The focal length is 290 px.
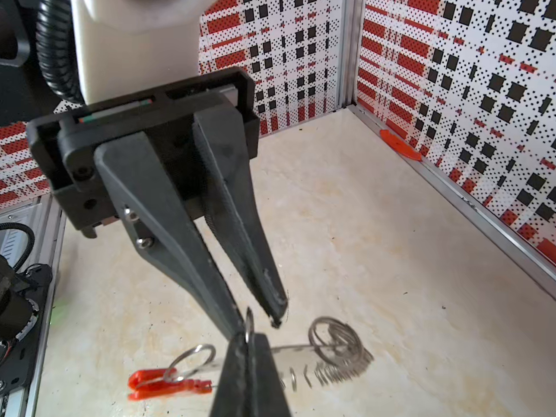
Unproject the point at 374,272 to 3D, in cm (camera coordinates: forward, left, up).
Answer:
(47.1, -14.6, -9.1)

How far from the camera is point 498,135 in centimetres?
49.4

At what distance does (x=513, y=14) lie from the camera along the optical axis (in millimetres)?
407

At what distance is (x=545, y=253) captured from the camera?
1.640 feet

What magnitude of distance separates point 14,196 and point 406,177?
0.870 metres

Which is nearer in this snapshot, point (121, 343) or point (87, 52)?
point (87, 52)

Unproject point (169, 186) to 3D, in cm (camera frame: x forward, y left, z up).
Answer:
(10.6, 4.1, 0.8)

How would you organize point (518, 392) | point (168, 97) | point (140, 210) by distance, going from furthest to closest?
1. point (518, 392)
2. point (168, 97)
3. point (140, 210)

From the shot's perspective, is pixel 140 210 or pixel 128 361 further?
pixel 128 361

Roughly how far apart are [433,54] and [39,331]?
2.608ft

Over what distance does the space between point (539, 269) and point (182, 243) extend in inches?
21.95

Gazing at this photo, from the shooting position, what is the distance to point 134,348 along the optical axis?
418 mm

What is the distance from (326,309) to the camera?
1.442ft

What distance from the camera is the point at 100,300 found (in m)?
0.468

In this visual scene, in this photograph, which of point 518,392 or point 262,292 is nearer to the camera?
point 262,292

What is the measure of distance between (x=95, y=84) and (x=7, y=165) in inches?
27.22

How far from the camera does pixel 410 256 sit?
484 millimetres

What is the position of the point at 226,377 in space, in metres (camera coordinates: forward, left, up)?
(0.075, 0.013, -0.040)

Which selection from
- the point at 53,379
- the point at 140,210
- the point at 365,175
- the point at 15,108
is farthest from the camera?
the point at 365,175

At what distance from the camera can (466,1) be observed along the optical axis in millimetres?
451

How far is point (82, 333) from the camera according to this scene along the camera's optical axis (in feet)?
1.428

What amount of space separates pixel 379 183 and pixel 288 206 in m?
0.181

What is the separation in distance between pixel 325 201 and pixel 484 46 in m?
0.322
